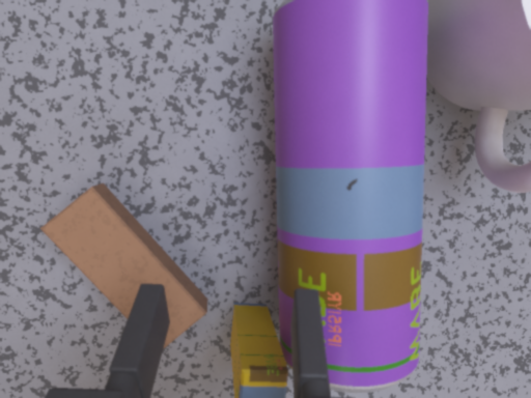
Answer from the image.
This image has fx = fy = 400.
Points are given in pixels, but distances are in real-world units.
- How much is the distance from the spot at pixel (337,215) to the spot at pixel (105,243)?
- 87 mm.
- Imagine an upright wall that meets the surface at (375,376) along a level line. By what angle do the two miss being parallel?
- 87 degrees.
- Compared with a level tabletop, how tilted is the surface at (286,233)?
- 71 degrees.
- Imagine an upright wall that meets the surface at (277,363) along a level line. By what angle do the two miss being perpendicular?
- 90 degrees.
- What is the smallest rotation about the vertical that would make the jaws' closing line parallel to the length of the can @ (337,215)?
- 87 degrees.
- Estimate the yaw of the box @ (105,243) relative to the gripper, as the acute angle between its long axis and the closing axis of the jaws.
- 49 degrees.
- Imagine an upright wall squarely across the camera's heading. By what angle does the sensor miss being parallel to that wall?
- 80 degrees.
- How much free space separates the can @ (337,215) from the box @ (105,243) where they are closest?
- 29 mm.
